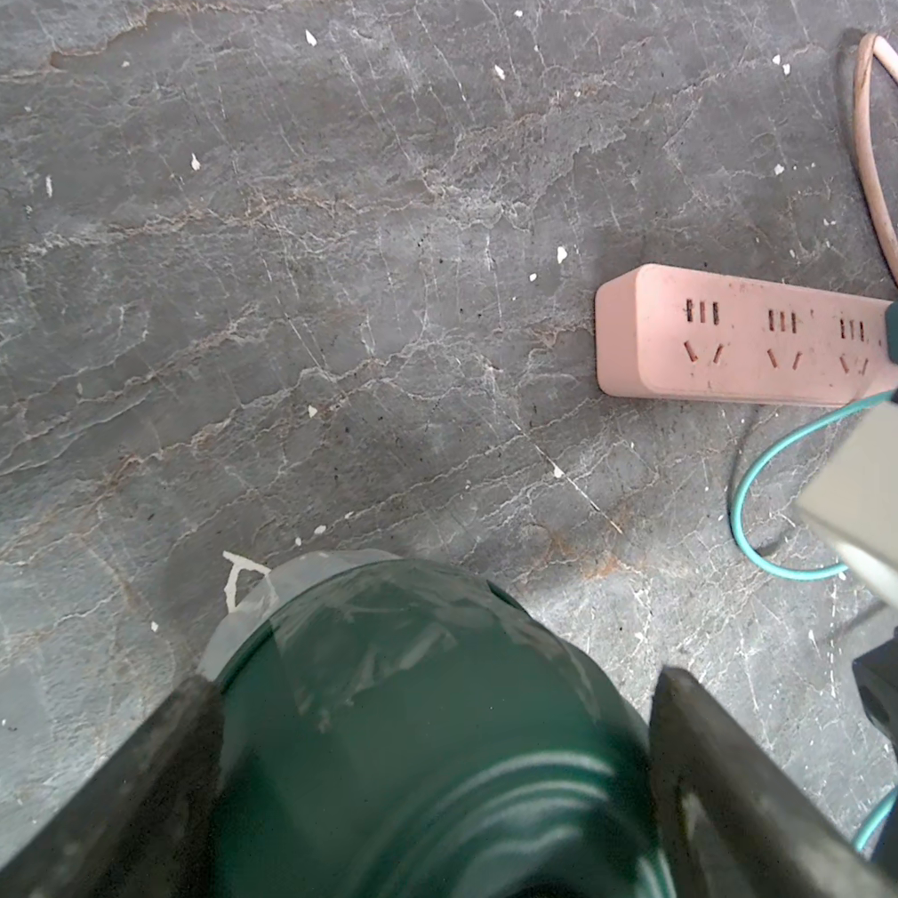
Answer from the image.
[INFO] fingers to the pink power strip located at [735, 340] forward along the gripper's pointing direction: 14.3 centimeters
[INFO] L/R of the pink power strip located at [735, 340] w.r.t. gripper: right
